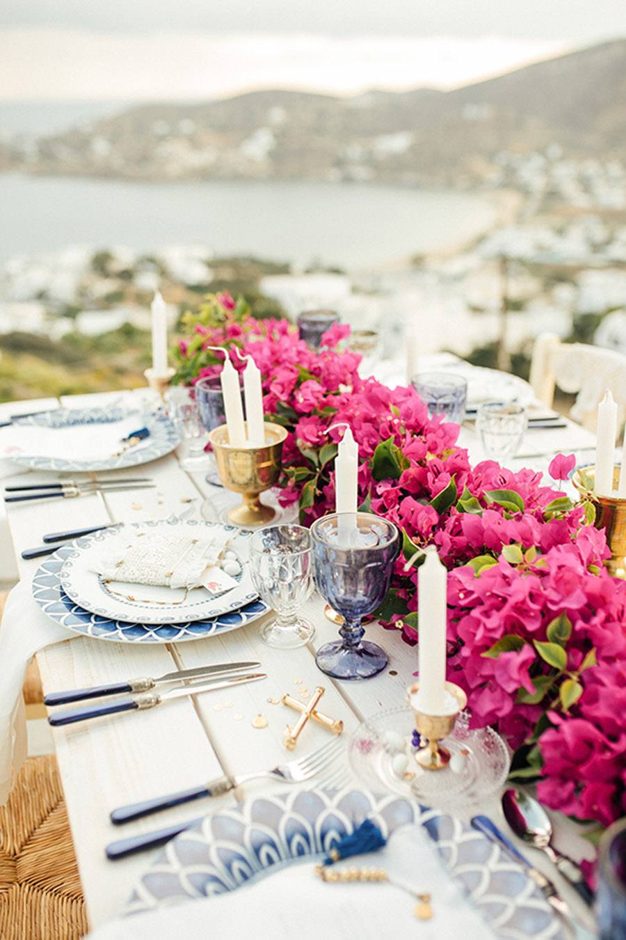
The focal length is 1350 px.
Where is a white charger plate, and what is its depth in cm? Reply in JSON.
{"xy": [148, 594], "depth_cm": 147.7}
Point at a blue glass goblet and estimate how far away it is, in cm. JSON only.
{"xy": [354, 585], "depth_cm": 131.5}
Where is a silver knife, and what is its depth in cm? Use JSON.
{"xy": [151, 698], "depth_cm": 131.0}
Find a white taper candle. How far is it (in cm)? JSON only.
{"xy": [432, 633], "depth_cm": 114.5}
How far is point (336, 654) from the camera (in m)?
1.393
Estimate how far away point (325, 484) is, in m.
1.651
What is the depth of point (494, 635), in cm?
120.4
